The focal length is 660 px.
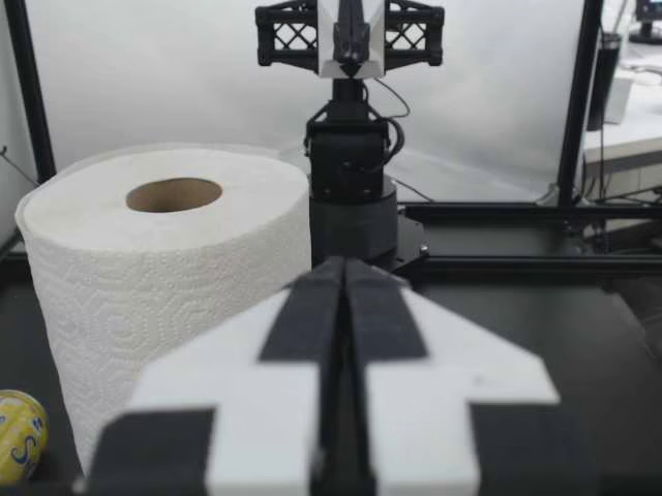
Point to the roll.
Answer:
(155, 278)

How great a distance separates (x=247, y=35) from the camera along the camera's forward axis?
817mm

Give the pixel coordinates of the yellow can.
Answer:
[19, 435]

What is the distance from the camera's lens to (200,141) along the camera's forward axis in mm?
880
